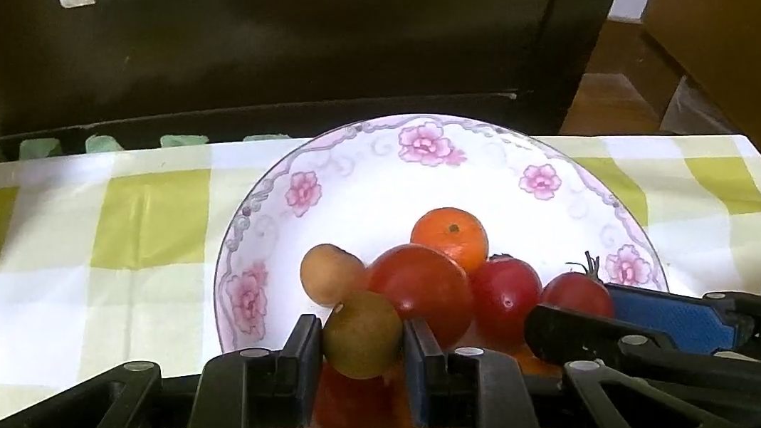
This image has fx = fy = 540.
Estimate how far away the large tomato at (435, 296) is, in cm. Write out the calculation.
True size ≈ 4.0 cm
Endpoints: (385, 253), (470, 325)
Apparent size = √((470 − 385)² + (325 − 253)²) = 111 px
Depth = focal length × true size / apparent size = 540 × 4.0 / 111 = 19.5 cm
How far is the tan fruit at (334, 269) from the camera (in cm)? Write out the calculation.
True size ≈ 2.3 cm
Endpoints: (304, 290), (354, 256)
Apparent size = √((354 − 304)² + (290 − 256)²) = 60 px
Depth = focal length × true size / apparent size = 540 × 2.3 / 60 = 20.7 cm
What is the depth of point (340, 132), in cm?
24.0
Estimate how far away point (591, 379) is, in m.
0.090
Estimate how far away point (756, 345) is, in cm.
13.2
